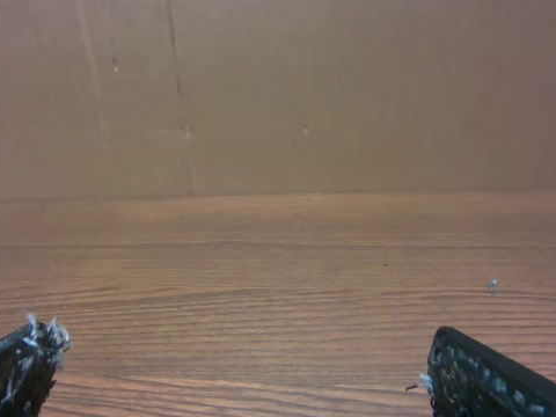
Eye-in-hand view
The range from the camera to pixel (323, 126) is 59.7cm.
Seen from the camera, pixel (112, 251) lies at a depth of 48.9cm.
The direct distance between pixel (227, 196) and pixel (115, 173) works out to 20.4cm.
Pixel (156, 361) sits 32.3cm from the camera.
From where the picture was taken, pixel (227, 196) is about 64.1cm away.
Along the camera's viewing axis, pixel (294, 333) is 35.3cm out.
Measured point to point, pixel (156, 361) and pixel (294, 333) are 12.7cm apart.
